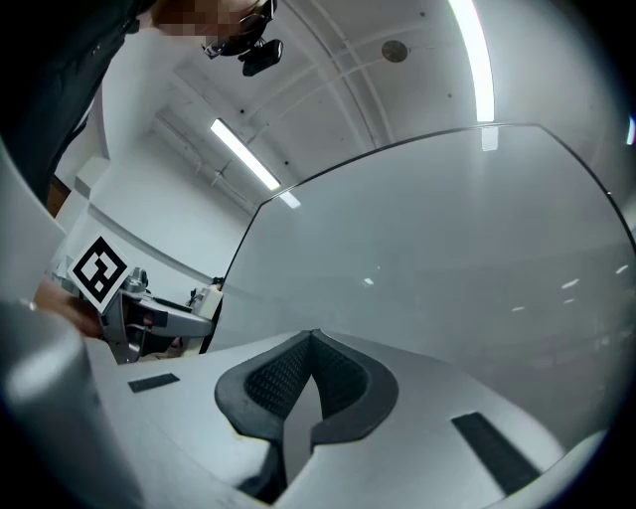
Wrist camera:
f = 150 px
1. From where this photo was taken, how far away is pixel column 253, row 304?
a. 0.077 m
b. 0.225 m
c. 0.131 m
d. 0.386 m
d
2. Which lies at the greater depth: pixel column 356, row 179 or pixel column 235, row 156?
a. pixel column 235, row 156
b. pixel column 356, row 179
a
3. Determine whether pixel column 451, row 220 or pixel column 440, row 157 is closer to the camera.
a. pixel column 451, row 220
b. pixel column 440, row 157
a
